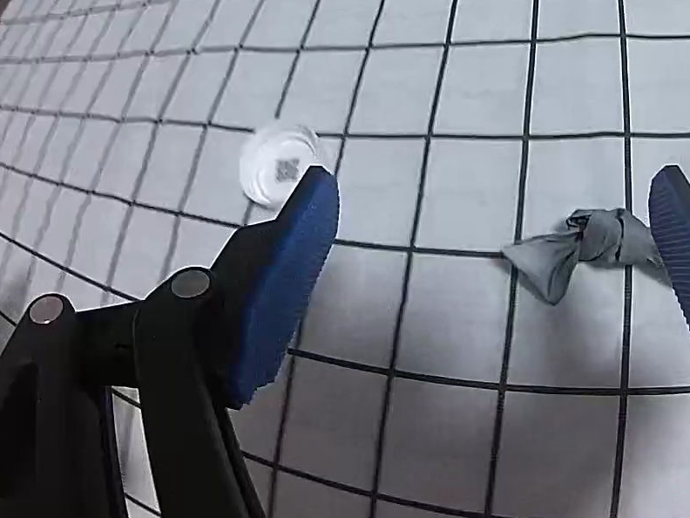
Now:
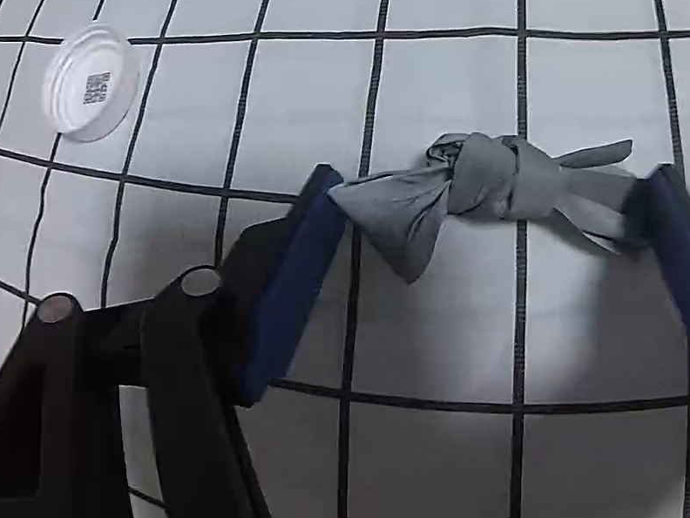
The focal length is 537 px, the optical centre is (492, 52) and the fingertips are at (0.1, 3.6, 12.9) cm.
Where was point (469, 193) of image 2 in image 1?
[593, 249]
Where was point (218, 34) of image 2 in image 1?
[395, 133]
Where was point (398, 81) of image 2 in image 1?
[540, 171]
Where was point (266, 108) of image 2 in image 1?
[440, 189]
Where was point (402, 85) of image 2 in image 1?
[543, 174]
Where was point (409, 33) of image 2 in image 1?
[546, 136]
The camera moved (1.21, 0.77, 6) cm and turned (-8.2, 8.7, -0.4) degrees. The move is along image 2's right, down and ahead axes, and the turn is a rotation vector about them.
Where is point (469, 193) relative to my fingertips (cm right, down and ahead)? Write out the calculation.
In image 1: (593, 249)
Lens distortion: too large to triangulate
Depth by eye ≈ 11.2 cm
Right of the camera = (x − centre x) × depth / focal length = (469 − 492) × 11.2 / 537 = -0.5 cm
Down from the camera = (y − centre y) × depth / focal length = (193 − 52) × 11.2 / 537 = 2.9 cm
From the fingertips = (right, down, depth) − fingertips = (-0.5, 2.9, 11.2) − (0.1, 3.6, 12.9) = (-0.6, -0.7, -1.7) cm
Between the fingers? maybe
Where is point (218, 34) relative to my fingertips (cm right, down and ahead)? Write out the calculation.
In image 1: (395, 133)
Lens distortion: too large to triangulate
Depth by eye ≈ 14.9 cm
Right of the camera ≈ -8.4 cm
Down from the camera ≈ -0.6 cm
From the fingertips = (right, down, depth) − fingertips = (-8.4, -0.6, 14.9) − (0.1, 3.6, 12.9) = (-8.5, -4.2, 2.0) cm
Between the fingers? no
